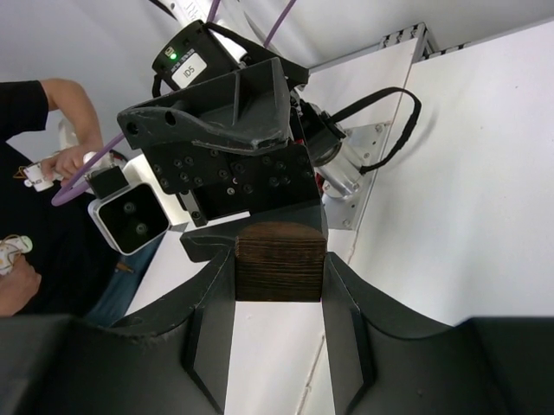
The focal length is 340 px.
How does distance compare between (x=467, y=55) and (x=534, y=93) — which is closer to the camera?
(x=534, y=93)

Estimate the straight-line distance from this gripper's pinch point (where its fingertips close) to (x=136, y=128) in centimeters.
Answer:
12.9

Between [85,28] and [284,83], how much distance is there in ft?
4.200

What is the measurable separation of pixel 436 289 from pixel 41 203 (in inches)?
40.06

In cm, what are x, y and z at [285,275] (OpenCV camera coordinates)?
(0.1, 2.5, 13.4)

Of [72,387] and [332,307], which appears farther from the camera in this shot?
[332,307]

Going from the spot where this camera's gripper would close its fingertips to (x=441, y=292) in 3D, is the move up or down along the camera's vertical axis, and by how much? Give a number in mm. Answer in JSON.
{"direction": "down", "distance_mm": 71}

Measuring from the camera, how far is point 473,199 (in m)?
0.418

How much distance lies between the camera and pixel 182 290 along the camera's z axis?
98 millimetres

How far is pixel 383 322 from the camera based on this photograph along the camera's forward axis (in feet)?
0.243

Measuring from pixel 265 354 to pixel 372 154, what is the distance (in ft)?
1.169

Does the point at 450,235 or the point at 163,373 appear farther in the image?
the point at 450,235

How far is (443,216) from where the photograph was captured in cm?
43.3

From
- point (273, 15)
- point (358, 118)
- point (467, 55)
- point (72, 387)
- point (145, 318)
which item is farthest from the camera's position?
point (273, 15)

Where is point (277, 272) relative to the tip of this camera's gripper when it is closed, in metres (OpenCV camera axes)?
(0.000, 0.002, -0.015)

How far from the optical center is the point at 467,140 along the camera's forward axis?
0.463 m

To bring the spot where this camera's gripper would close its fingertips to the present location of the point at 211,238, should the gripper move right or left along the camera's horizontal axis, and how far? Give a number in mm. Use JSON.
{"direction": "left", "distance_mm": 44}

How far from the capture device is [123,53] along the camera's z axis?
1.159m

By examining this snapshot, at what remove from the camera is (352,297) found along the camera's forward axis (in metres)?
0.092

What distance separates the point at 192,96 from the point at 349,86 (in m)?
0.563

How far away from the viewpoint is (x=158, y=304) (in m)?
0.088

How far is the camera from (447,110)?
510mm

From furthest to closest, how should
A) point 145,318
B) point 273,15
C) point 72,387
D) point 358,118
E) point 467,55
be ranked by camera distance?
point 273,15 → point 358,118 → point 467,55 → point 145,318 → point 72,387

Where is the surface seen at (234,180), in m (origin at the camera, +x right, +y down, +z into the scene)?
(-0.034, -0.022, 0.238)

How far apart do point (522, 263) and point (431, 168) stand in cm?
17.7

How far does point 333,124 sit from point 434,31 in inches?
15.11

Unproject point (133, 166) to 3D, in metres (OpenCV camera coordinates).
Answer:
(-0.109, -0.033, 0.248)
